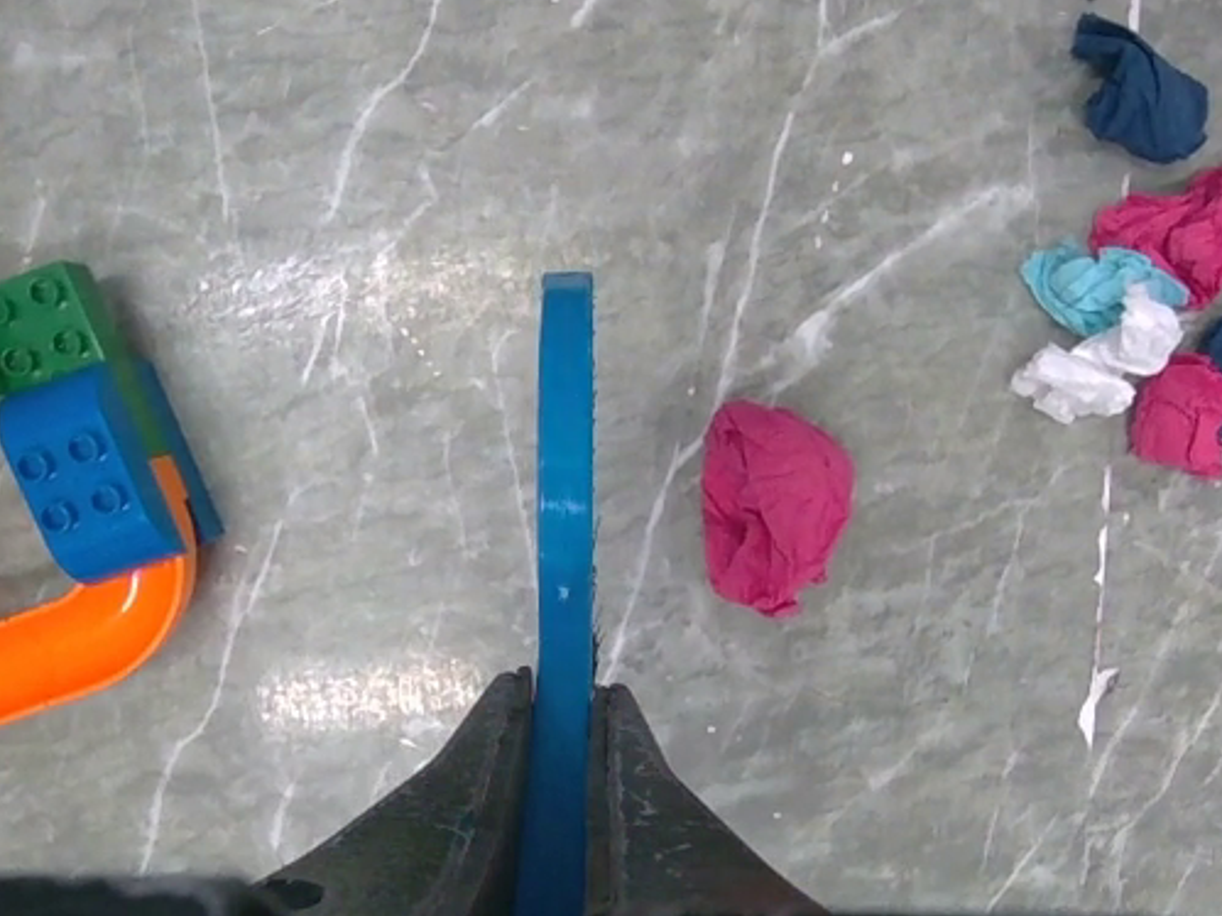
required jaw opening for the blue brick at (64,422): 4 centimetres
length (the blue brick at (64,422)): 6 centimetres
lens-to-pink scrap at (1210,231) distance: 35 centimetres
3D dist the pink scrap at (1210,231) to the blue brick at (64,422): 37 centimetres
